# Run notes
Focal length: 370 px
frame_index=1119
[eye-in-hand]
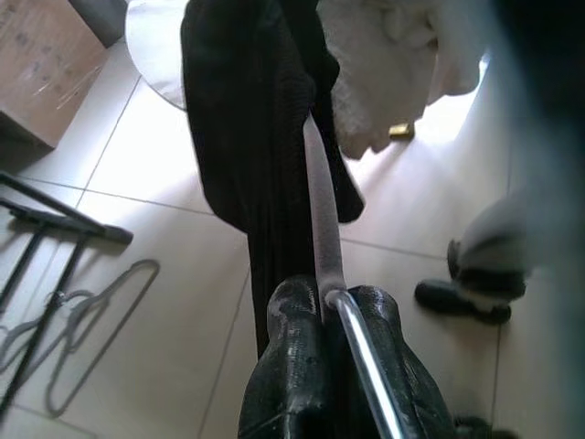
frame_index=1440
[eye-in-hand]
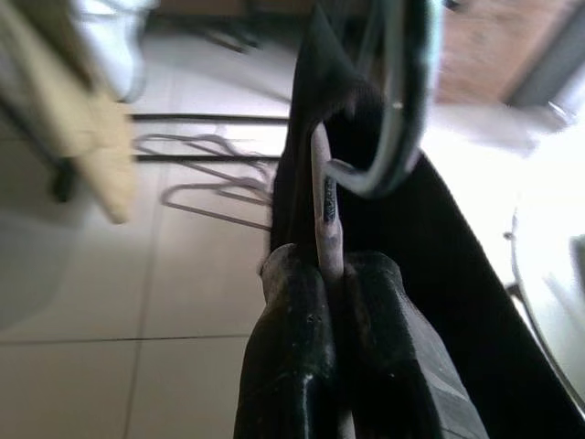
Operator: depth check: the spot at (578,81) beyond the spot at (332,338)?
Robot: yes
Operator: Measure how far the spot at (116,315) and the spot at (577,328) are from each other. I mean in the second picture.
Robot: 31.8 inches
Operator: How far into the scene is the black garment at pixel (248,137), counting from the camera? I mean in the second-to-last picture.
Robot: 6.6 inches
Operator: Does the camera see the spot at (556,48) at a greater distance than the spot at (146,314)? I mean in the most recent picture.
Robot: yes
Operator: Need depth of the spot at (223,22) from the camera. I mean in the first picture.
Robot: 6.4 inches
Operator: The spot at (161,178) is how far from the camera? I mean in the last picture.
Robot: 36.4 inches
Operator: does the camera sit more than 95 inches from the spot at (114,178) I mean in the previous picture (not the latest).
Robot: no
